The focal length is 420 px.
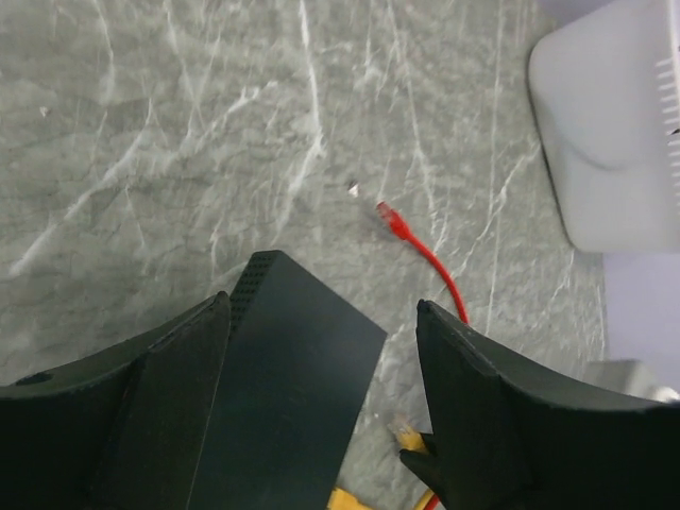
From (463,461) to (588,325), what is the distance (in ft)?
2.09

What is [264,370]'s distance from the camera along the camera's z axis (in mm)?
201

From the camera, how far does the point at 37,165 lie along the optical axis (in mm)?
165

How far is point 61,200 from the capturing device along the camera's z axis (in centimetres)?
17.0

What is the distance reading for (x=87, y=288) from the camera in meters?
0.17

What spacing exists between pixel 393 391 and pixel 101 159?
23.8cm

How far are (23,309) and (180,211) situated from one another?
0.249 feet

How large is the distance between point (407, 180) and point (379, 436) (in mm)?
194

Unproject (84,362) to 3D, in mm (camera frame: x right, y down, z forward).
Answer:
(-53, 22, 86)

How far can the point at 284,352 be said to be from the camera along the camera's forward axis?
0.690ft

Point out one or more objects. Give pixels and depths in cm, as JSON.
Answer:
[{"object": "loose red plug", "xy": [392, 220], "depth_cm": 31.0}]

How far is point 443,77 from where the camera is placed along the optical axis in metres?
0.38

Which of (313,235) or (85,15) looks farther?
(313,235)

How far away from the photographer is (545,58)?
486 millimetres

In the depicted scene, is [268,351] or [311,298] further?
[311,298]

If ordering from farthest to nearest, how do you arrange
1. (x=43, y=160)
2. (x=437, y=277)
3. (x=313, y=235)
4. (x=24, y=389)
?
(x=437, y=277)
(x=313, y=235)
(x=43, y=160)
(x=24, y=389)

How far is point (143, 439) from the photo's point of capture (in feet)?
0.28

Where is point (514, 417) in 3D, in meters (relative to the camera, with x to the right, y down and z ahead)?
(0.029, 0.026, 0.067)
